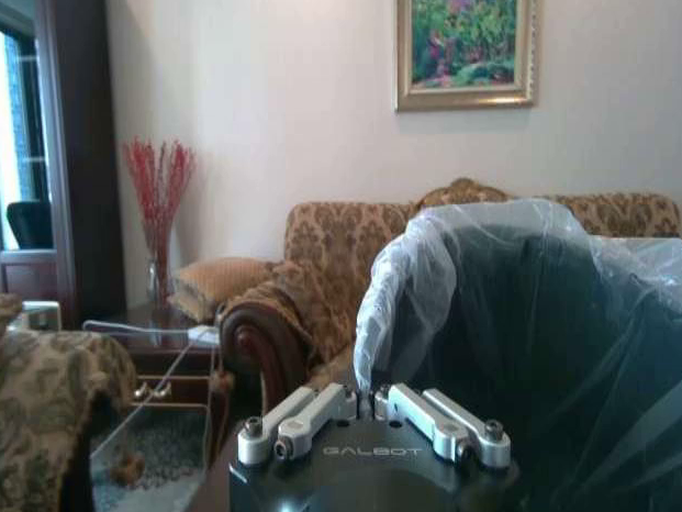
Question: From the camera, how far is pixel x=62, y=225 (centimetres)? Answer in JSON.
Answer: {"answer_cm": 198}

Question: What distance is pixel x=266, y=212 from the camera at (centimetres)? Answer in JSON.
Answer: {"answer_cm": 230}

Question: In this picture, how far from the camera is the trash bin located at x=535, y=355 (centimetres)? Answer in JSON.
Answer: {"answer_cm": 25}

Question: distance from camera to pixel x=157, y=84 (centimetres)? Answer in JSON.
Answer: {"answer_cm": 232}

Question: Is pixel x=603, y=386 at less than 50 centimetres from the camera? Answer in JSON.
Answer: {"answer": true}

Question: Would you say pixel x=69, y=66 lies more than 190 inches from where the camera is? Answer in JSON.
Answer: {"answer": false}

